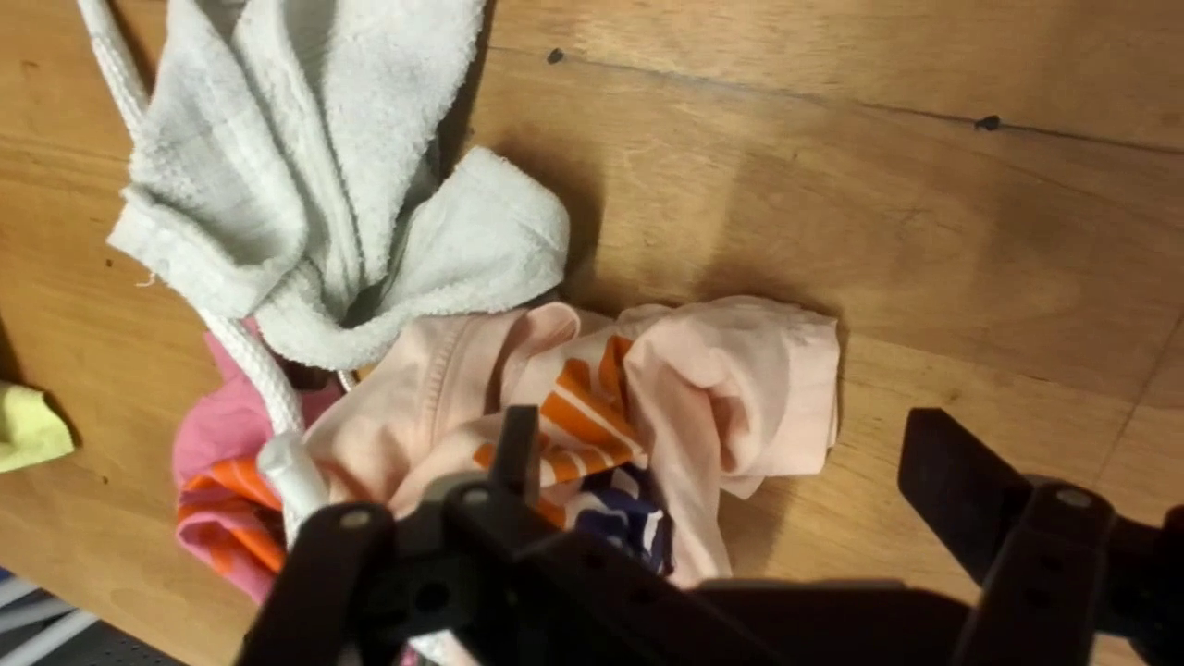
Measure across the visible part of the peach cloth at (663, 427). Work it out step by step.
Actual size ≈ 16.4 cm
Edge pixels: (382, 360), (821, 466)
Size in pixels = √((821 − 382)² + (466 − 360)²) = 452 px
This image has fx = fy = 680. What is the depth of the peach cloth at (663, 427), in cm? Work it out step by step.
Distance from the camera = focal length × actual size ÷ size in pixels = 680 × 16.4 ÷ 452 = 24.7 cm
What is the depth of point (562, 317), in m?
0.25
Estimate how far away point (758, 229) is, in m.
0.24
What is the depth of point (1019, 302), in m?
0.22
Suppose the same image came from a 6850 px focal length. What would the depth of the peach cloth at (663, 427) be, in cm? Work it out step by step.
Distance from the camera = focal length × actual size ÷ size in pixels = 6850 × 16.4 ÷ 452 = 248.5 cm
